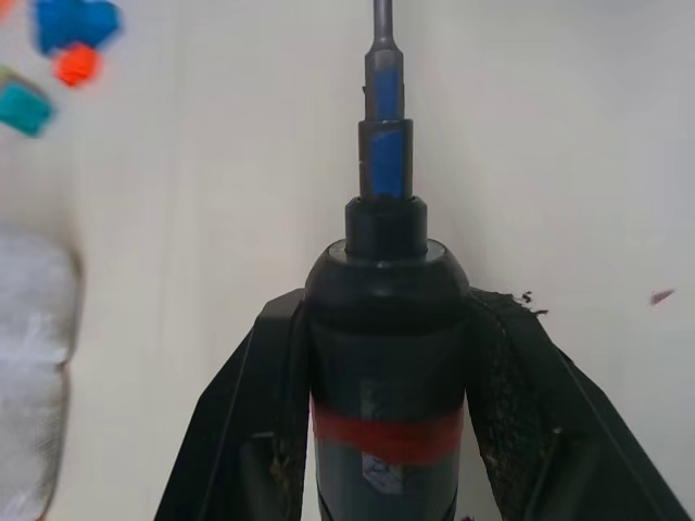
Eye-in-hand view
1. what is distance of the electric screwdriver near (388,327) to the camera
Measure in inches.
2.9 inches
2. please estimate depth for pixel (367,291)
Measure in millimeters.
76 millimeters
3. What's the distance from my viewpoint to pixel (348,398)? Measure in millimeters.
81 millimeters
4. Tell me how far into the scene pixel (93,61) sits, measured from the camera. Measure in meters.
0.345 meters
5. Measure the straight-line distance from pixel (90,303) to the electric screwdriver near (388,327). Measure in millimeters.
259 millimeters
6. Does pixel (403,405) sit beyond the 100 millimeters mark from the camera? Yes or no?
no
